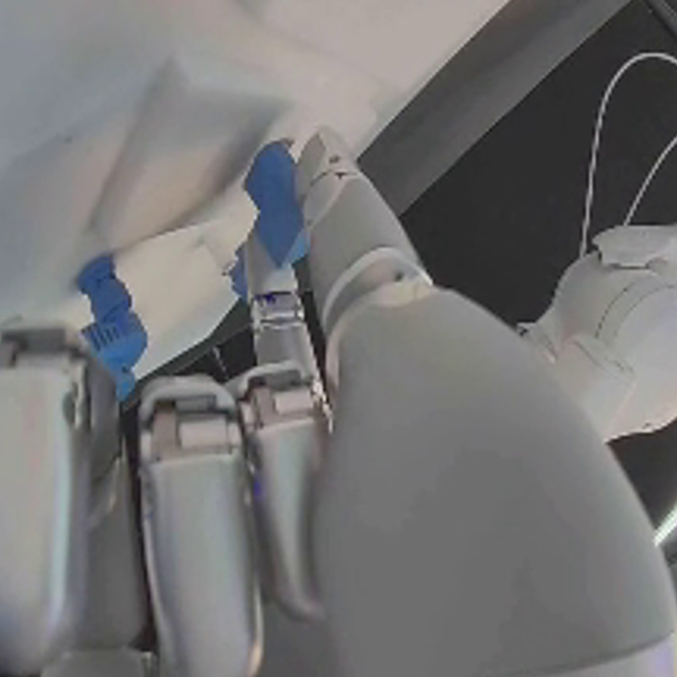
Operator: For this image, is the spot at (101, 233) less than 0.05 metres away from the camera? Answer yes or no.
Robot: No.
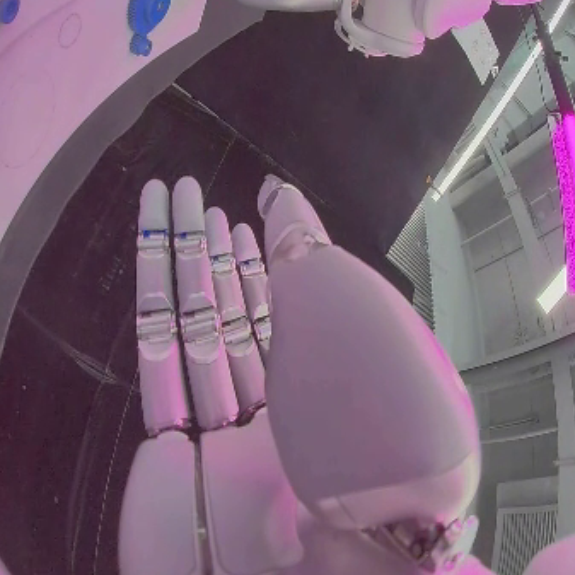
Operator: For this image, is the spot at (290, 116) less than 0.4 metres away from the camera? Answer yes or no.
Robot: No.
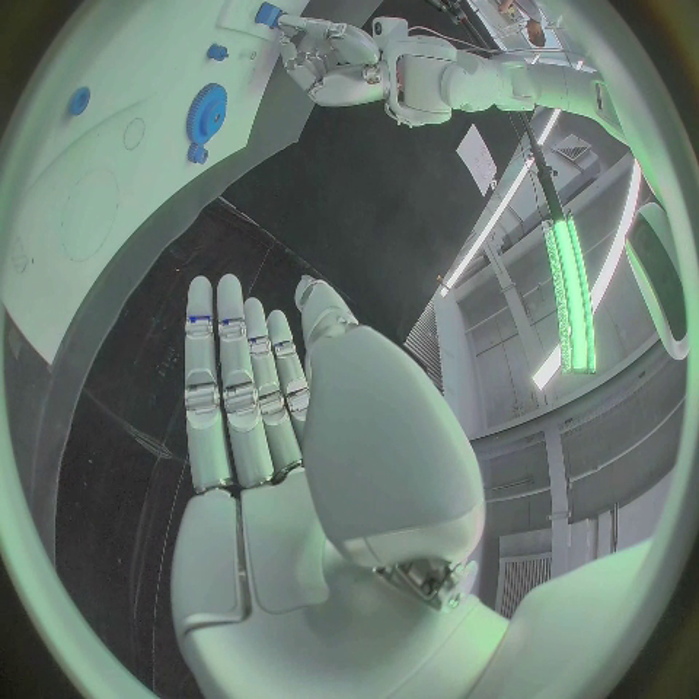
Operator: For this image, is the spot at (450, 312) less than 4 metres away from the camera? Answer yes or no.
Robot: Yes.
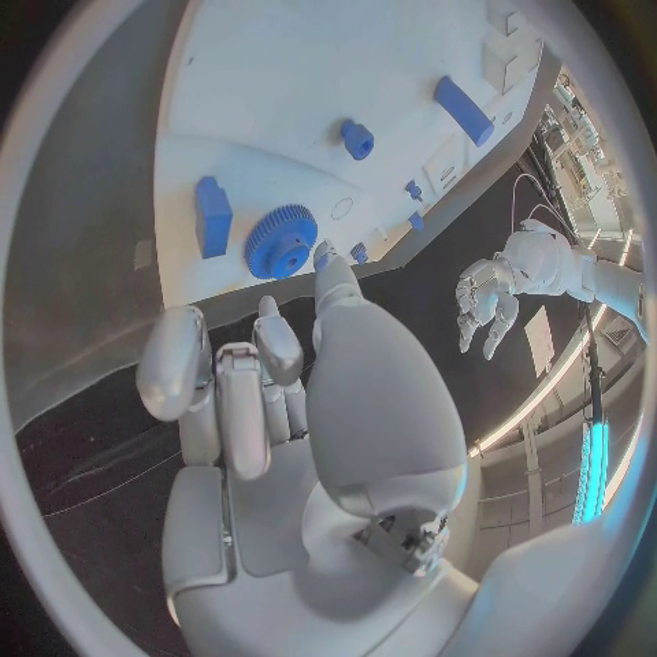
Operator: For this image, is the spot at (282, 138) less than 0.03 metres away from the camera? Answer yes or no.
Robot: No.
